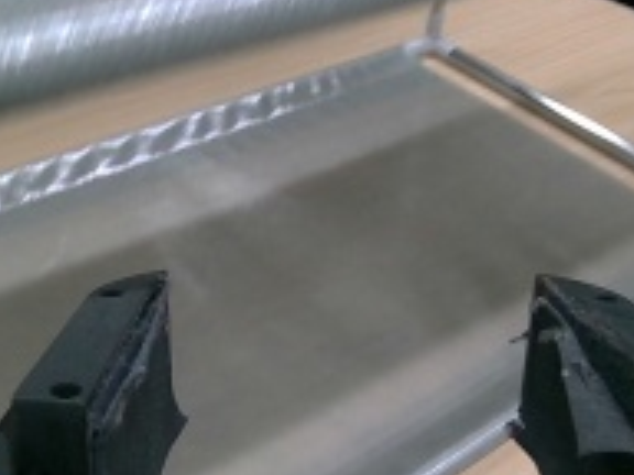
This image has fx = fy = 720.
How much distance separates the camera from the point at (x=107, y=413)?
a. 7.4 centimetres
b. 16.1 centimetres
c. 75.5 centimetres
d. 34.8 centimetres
a
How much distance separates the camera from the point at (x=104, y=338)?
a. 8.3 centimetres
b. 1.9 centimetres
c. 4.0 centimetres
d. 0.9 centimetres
a
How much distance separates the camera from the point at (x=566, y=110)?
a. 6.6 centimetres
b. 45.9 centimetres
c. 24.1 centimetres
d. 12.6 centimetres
b
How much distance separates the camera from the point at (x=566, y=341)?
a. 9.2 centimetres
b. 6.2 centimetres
a
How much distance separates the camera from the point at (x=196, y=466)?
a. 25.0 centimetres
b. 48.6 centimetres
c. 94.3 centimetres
a
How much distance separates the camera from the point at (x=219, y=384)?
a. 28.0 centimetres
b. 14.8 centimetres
a
